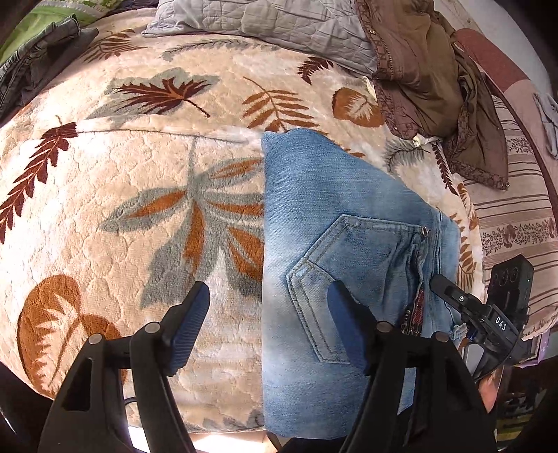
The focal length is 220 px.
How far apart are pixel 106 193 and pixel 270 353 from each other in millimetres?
171

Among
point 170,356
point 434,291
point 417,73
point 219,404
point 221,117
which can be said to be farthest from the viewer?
point 417,73

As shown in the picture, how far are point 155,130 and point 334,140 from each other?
0.212 metres

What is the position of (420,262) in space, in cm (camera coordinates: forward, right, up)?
(14.9, 13.0, -3.0)

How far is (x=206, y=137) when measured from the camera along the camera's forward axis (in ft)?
0.618

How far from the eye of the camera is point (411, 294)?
0.456 ft

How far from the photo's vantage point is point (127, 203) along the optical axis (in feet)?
0.464

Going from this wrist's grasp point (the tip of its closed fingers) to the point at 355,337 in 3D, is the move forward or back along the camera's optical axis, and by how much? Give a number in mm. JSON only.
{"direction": "back", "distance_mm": 57}

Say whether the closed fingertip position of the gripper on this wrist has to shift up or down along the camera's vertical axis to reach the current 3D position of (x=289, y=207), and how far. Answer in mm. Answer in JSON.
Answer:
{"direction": "up", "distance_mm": 49}

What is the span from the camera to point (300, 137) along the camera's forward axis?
0.155 metres

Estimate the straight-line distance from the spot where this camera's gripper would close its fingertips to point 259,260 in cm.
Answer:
3.4

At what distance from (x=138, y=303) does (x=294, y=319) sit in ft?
0.342

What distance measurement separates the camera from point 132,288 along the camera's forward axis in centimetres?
12.3

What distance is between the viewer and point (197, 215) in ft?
0.521

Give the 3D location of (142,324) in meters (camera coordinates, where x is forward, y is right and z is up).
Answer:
(0.117, -0.085, -0.065)

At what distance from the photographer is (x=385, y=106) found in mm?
337

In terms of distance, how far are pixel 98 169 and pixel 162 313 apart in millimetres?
133

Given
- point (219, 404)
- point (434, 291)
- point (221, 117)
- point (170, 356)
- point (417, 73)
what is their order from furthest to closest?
point (417, 73)
point (221, 117)
point (434, 291)
point (219, 404)
point (170, 356)

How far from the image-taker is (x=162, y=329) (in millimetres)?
71

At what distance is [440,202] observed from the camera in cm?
30.7

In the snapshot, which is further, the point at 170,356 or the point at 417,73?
the point at 417,73

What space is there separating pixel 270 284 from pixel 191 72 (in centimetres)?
28.0

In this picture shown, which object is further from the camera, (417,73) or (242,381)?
(417,73)

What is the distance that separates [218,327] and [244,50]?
402 mm

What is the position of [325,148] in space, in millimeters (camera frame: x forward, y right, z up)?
(152, 44, 61)

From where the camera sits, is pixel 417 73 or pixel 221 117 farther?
pixel 417 73

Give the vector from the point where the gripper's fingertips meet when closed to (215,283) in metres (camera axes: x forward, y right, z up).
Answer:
(0.015, -0.037, -0.004)
